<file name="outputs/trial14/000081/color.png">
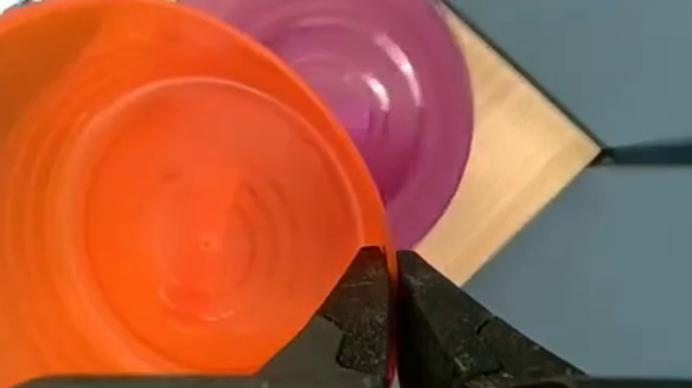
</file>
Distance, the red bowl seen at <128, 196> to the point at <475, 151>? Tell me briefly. Somewhere around 0.133 m.
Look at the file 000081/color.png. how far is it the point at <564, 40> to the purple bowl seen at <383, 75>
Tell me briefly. Close to 0.097 m.
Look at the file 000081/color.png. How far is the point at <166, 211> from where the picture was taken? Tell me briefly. Estimated at 0.143 m.
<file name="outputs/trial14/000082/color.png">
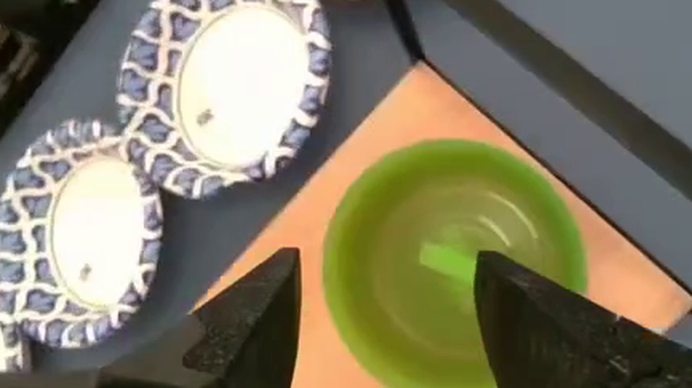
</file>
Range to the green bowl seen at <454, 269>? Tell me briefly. Somewhere near 0.261 m.
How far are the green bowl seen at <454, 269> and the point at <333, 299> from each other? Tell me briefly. Just about 0.064 m.
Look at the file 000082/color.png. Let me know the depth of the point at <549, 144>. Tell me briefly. Looks like 0.323 m.
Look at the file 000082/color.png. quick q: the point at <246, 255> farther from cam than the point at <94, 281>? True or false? False.
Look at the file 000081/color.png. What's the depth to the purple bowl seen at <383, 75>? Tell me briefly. 0.203 m, roughly.
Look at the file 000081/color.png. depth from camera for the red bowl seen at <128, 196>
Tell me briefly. 0.143 m or so.
